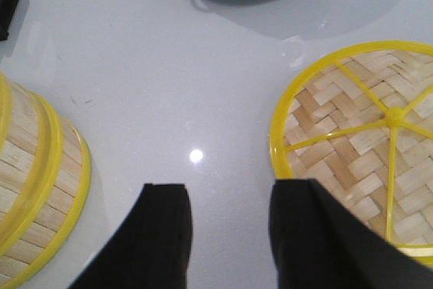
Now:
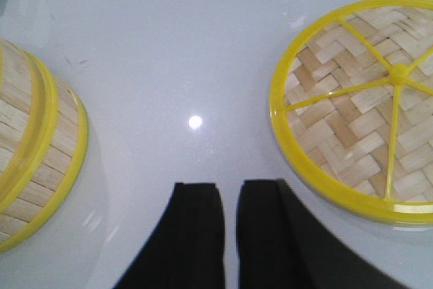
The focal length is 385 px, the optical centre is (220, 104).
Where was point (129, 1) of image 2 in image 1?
[134, 43]
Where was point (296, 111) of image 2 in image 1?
[296, 151]
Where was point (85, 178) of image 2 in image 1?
[87, 218]
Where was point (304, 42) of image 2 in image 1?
[303, 84]
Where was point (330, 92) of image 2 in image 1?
[329, 133]
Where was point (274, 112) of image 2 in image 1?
[274, 149]
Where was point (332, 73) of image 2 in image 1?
[330, 114]
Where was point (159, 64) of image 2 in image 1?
[162, 103]
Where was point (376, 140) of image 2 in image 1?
[375, 182]
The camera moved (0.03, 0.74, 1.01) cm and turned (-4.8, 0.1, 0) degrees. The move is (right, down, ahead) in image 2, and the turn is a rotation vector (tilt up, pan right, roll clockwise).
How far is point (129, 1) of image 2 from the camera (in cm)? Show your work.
Match in image 1: (134, 43)
Lens distortion: small
Without the rotation = (134, 43) rotated by (4.8, -0.1, 0) degrees = (132, 9)
Parallax in y = 9 - 1 = 8 px, too small to triangulate
Estimated depth ≈ 51.1 cm
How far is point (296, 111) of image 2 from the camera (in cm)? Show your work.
Match in image 1: (296, 151)
Lens distortion: small
Without the rotation = (296, 151) rotated by (4.8, -0.1, 0) degrees = (295, 119)
Parallax in y = 119 - 111 = 8 px, too small to triangulate
Estimated depth ≈ 35.1 cm
